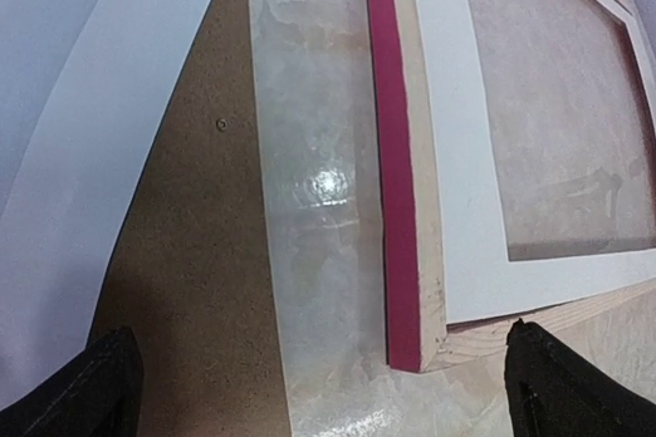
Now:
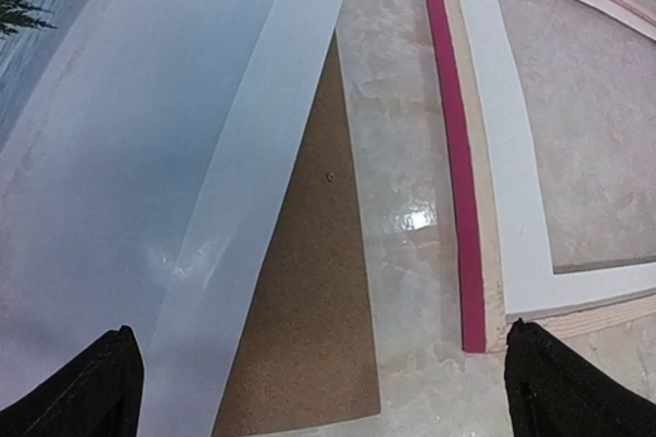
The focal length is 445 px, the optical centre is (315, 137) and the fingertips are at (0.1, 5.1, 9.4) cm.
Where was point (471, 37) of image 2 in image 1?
out of view
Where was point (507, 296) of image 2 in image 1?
[448, 298]
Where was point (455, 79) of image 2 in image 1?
[390, 8]
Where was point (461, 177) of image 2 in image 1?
[393, 133]
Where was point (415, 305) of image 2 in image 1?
[337, 306]
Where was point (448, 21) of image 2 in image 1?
out of view
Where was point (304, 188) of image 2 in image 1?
[183, 139]
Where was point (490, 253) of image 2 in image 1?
[429, 238]
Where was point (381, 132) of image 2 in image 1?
[297, 68]
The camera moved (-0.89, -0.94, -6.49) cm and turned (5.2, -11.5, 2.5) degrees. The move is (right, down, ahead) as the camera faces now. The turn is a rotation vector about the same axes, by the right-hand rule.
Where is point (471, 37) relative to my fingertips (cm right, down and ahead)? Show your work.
Same point in image 1: out of view, so can't triangulate
Depth: about 28.6 cm
Right of the camera: about 10.7 cm
Down from the camera: about -6.9 cm
Offset = (right, down, depth) - fingertips = (10.7, -6.9, 28.6) - (0.1, 5.1, 9.4) = (10.6, -12.0, 19.2) cm
Between the fingers? no
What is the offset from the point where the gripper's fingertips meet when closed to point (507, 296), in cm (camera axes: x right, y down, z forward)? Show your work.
Same point in image 1: (448, 298)
Lens distortion: too large to triangulate
Depth: about 21.7 cm
Right of the camera: about 10.5 cm
Down from the camera: about 8.7 cm
Offset = (right, down, depth) - fingertips = (10.5, 8.7, 21.7) - (0.1, 5.1, 9.4) = (10.4, 3.6, 12.3) cm
Between the fingers? no
